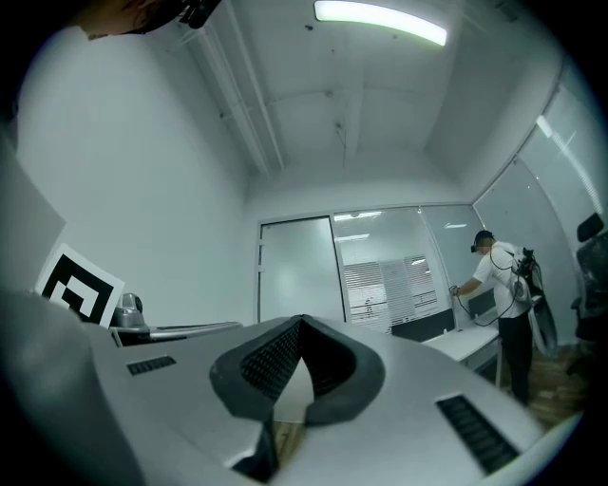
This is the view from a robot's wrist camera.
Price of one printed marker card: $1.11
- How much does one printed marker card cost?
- One printed marker card costs $1.11.
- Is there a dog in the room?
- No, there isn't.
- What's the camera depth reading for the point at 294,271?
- 1.52 m
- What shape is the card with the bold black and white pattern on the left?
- It is roughly square.
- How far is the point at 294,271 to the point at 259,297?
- 0.48 m
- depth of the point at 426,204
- 1.58 m
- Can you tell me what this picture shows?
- It is a fisheye view over a grey gripper into a pale office-like room, where a person wearing a headset and a backpack-like rig with cables stands by a white desk.
